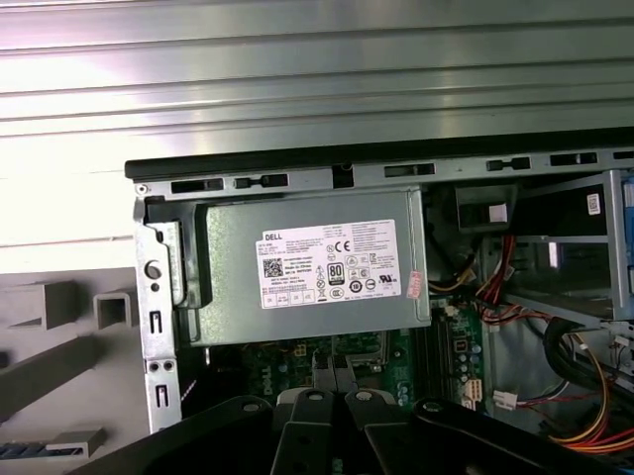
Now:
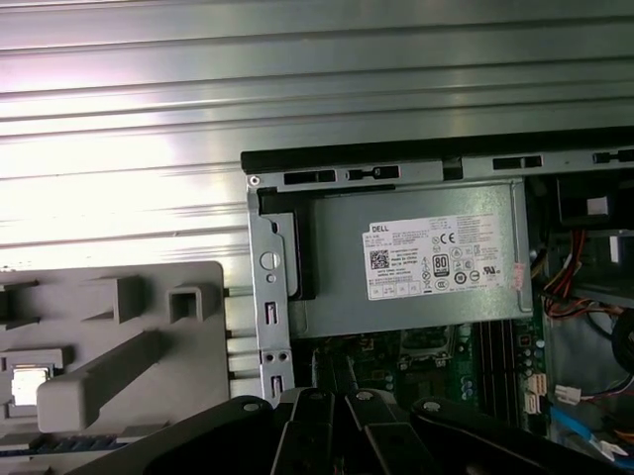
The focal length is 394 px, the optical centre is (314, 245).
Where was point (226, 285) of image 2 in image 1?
hidden
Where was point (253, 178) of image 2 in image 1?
[140, 187]
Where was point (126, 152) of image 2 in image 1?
[62, 157]
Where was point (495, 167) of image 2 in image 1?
[387, 175]
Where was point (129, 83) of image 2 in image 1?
[65, 88]
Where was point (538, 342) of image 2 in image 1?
[474, 348]
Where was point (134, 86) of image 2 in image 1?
[70, 91]
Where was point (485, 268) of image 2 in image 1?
[382, 277]
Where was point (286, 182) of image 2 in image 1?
[174, 191]
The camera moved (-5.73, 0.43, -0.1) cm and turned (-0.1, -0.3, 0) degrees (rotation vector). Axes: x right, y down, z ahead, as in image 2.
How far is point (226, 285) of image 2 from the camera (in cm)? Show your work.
Same point in image 1: hidden, so can't triangulate
Depth: about 37.2 cm
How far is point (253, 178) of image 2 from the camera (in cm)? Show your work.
Same point in image 1: (140, 187)
Lens distortion: small
With the camera's turn undone = (140, 187) rotated by (0.1, 0.3, 0) degrees = (142, 186)
Disparity in x = 142 - 253 = -111 px
Pixels from centre = 142 - 314 = -172 px
Depth = (focal length * move right - pixels from centre * move ahead) / disparity = (394 * (-5.73) - (-172) * (-0.1)) / (-111) = (-2257.62 - 17.2) / (-111) = -2274.82 / (-111) = 20.5 cm
